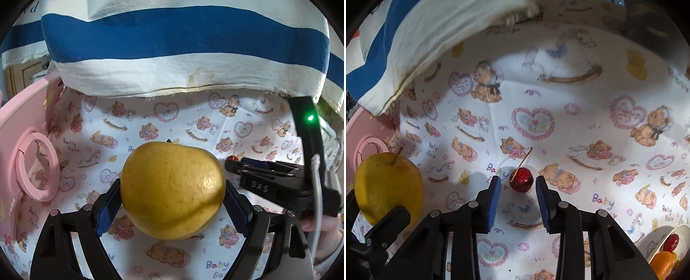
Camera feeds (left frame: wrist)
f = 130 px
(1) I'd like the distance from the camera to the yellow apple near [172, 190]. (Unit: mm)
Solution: Maybe 68 mm.
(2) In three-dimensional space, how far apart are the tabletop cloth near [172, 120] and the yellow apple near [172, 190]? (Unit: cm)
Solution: I get 13.8 cm.
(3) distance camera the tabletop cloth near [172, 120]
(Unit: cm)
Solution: Roughly 19.3 cm.
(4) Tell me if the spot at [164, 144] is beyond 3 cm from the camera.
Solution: Yes.
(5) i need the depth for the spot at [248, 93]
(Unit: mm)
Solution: Roughly 163 mm.
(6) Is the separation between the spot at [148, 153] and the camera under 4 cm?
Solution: No.
